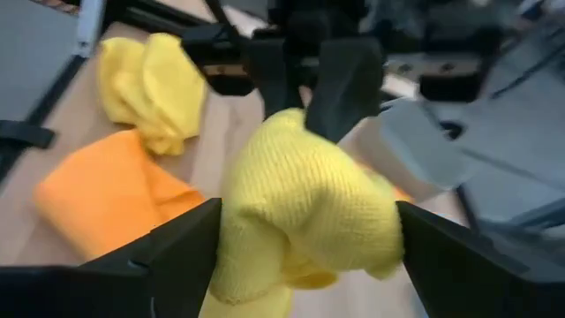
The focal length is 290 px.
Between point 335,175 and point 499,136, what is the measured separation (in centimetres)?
368.4

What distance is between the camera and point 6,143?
317 millimetres

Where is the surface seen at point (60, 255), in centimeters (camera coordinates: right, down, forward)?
(-22.2, 9.5, 28.1)

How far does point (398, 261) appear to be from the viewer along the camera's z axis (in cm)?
9.5

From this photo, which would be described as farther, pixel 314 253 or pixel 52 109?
pixel 52 109

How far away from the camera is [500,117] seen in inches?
129.29

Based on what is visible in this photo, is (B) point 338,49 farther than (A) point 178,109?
No

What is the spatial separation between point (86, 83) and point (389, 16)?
417 mm

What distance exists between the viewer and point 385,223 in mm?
89

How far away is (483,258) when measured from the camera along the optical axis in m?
0.065

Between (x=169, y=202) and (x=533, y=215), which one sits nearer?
(x=169, y=202)

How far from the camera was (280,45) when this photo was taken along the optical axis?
0.513 feet

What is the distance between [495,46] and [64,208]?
0.358m

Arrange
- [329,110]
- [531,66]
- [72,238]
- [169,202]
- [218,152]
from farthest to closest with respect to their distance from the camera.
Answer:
[531,66]
[218,152]
[169,202]
[72,238]
[329,110]

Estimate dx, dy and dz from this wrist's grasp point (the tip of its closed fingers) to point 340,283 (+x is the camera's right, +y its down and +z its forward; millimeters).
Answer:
(67, 150, 283)

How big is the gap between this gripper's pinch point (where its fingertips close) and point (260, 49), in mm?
99

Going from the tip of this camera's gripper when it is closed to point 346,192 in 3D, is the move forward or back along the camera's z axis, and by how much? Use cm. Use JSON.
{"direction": "back", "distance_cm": 2.5}

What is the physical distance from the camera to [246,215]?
0.086m

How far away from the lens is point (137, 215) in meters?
0.299

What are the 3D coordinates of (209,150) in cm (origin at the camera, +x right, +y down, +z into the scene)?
(-10.9, -1.4, 42.2)

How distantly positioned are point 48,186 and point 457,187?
2.287ft

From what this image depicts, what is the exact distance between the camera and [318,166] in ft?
0.281

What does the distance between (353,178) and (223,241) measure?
0.046m

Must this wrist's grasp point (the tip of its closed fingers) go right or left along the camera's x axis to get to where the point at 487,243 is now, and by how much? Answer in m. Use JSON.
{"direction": "right", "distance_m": 0.041}

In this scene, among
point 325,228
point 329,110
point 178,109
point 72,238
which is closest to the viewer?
point 325,228

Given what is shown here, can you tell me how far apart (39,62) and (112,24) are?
14.0 centimetres

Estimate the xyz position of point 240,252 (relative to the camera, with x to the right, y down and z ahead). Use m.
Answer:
(-0.014, 0.029, 0.090)
